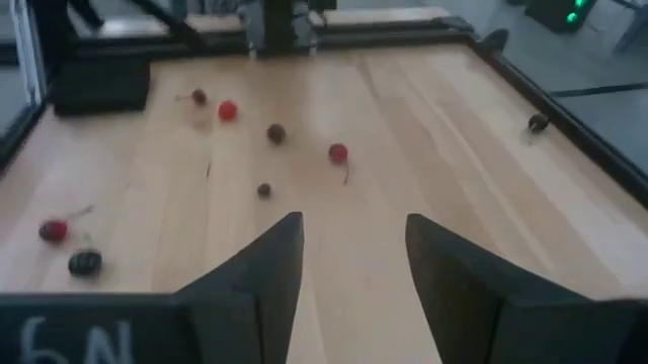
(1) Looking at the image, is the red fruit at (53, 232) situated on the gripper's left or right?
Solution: left
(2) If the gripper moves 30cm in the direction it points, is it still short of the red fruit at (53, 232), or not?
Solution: no
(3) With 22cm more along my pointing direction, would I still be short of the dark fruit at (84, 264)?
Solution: no
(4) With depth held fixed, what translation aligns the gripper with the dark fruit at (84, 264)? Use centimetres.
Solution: 22.2cm left, 11.5cm down
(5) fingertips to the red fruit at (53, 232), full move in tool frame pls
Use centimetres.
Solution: 26.9cm left, 9.9cm down, 17.8cm forward
